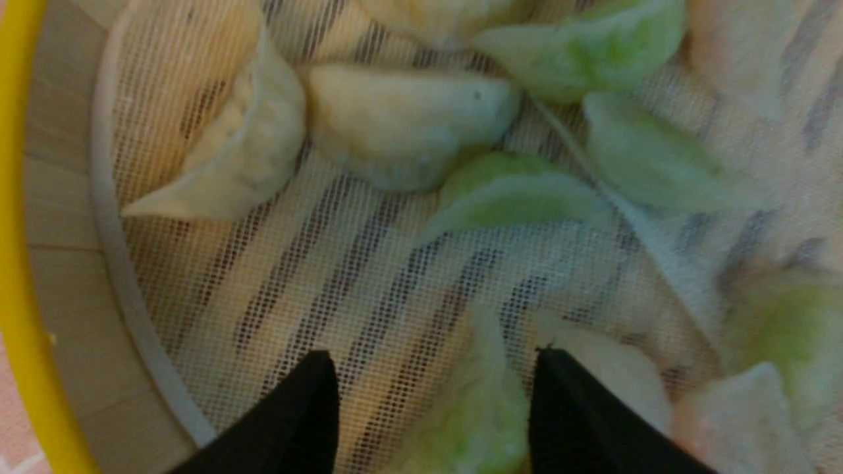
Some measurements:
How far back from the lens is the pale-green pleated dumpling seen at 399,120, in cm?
13.8
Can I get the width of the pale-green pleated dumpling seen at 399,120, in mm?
28
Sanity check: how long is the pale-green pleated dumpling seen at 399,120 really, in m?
0.047
